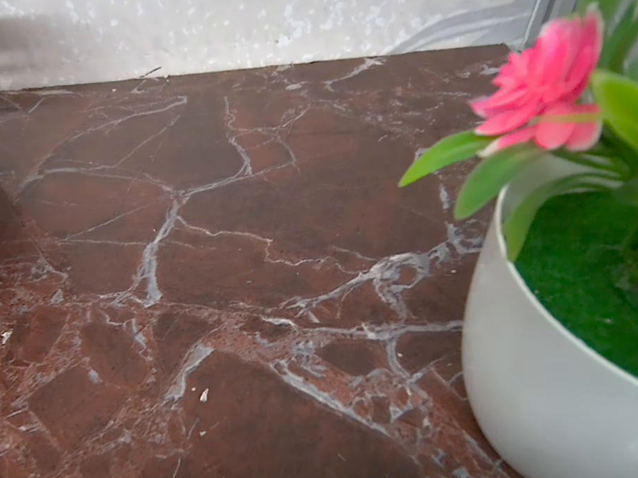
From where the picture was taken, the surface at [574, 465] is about 143 millimeters away.
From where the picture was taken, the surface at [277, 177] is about 295 millimeters away.
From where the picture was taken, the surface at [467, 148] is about 123 millimeters away.
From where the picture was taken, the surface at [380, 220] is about 272 millimeters away.
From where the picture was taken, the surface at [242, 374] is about 199 millimeters away.
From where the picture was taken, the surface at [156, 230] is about 257 millimeters away.
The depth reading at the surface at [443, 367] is 210 millimeters.
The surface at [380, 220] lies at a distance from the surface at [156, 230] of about 125 millimeters.
